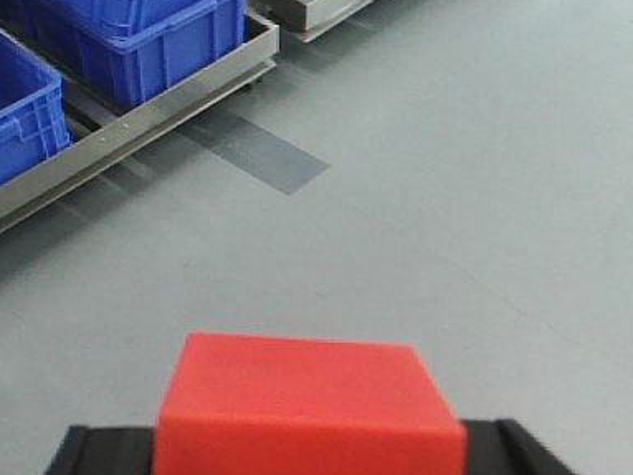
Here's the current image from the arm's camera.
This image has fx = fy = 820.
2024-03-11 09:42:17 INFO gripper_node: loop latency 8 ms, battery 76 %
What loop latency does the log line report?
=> The log line reports a loop latency of 8 ms.
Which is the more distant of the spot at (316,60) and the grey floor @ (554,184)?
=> the spot at (316,60)
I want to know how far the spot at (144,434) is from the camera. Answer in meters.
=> 0.12 m
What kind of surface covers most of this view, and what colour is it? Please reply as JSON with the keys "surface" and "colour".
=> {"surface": "floor", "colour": "grey"}
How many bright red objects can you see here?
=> There is one bright red object.
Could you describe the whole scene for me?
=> A bright red, box-like object is close to the camera at the bottom, with dark parts on either side of it. Behind it is a smooth grey floor, and blue plastic crates sit on a low metal rack at the upper left.
